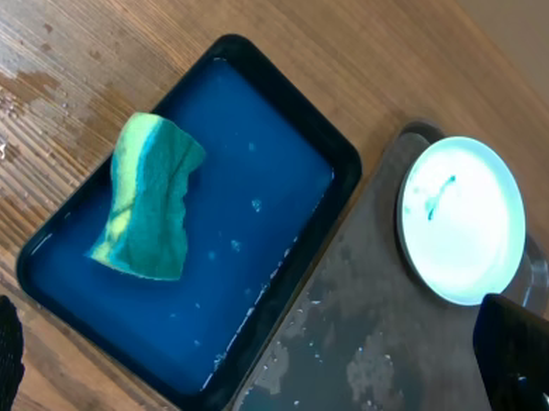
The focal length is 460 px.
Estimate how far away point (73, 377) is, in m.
0.33
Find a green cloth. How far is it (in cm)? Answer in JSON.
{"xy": [149, 249], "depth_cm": 32.8}
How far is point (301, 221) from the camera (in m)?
0.44
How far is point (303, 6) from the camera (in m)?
0.50
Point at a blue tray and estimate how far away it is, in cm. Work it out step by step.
Pixel: (183, 328)
Edge pixels: (102, 349), (321, 114)
Apparent span = √((321 - 102)² + (349 - 114)²) = 321 px
Actual span ≈ 27.5 cm
Depth = focal length × actual span / apparent span = 460 × 27.5 / 321 = 39.4 cm
